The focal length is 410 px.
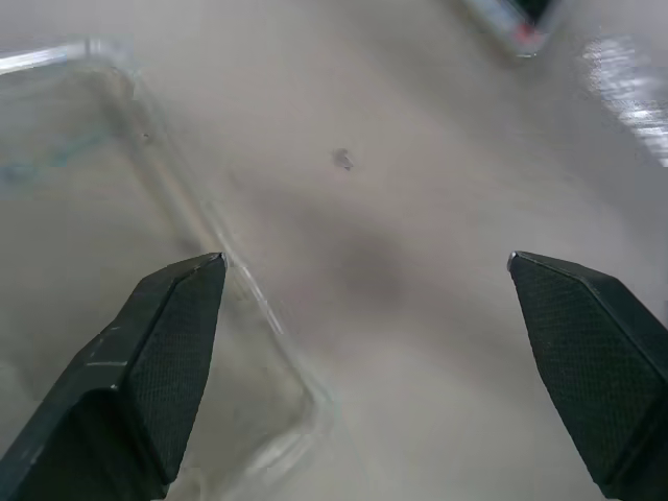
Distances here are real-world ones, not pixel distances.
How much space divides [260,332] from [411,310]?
0.050 metres

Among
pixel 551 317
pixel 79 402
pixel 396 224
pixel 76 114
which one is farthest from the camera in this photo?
pixel 396 224

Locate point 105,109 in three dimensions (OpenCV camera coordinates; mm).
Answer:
(-64, -39, 113)

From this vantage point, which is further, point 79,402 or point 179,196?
point 179,196

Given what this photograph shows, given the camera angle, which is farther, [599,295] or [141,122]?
[141,122]

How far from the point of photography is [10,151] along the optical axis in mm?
102

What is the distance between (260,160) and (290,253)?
0.099 feet

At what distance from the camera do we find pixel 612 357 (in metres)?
0.064

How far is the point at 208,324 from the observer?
8.8cm

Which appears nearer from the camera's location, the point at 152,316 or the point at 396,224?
the point at 152,316

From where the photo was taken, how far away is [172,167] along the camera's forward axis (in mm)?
118

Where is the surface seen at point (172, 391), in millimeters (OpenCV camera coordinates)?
(-27, 24, 68)

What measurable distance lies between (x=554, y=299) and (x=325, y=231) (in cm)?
7.1

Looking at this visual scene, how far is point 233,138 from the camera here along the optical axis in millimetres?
124

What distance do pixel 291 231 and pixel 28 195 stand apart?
0.069m

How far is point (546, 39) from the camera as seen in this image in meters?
0.194

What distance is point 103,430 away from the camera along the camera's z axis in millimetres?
56

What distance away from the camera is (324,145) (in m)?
0.139

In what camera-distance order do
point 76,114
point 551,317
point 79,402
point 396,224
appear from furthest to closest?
point 396,224 > point 76,114 > point 551,317 > point 79,402

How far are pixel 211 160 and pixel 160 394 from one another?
0.247ft

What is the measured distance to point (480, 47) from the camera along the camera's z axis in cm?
17.5

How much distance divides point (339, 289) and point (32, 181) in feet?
0.289

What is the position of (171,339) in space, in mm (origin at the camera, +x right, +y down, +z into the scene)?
(-27, 15, 68)
